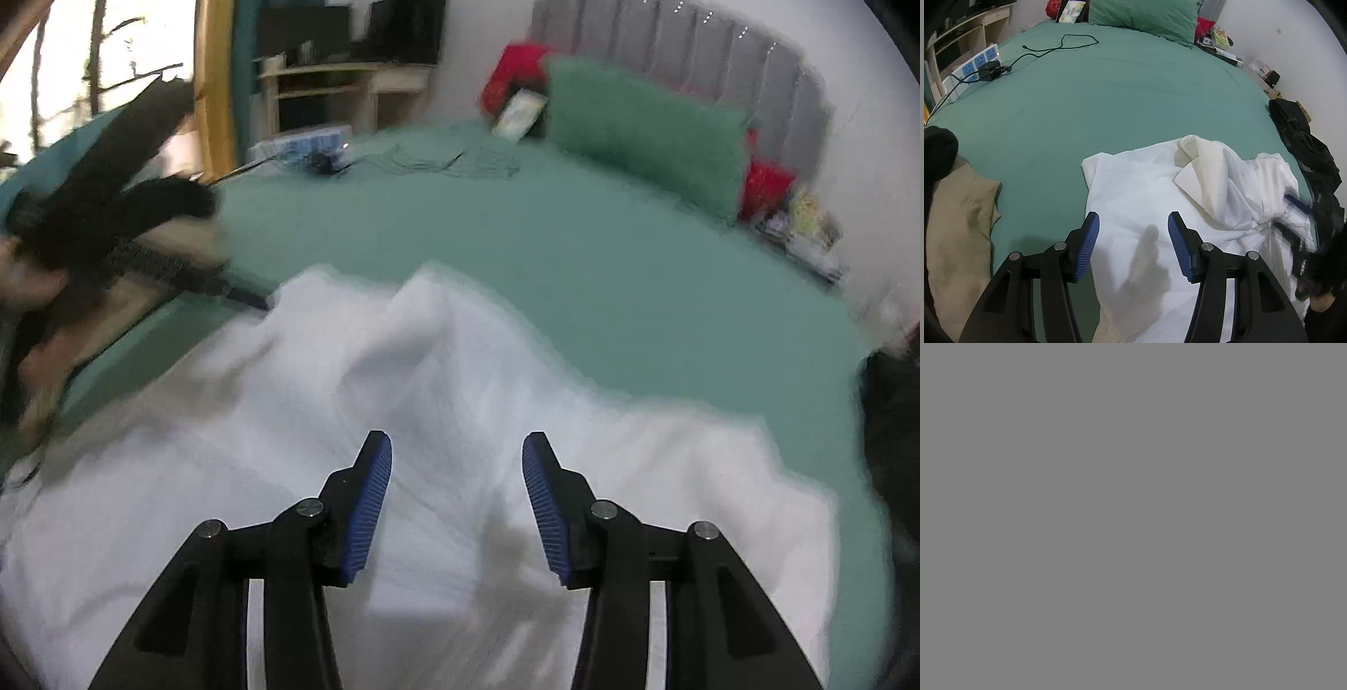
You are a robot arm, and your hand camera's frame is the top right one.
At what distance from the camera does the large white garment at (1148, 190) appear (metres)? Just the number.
0.173
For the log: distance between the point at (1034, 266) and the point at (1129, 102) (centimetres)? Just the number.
25.8
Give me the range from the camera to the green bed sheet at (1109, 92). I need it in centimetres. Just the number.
25.9
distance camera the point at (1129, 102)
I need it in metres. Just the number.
0.255
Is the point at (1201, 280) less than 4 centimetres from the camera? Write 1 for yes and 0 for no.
0
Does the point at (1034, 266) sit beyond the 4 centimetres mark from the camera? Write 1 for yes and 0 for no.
1
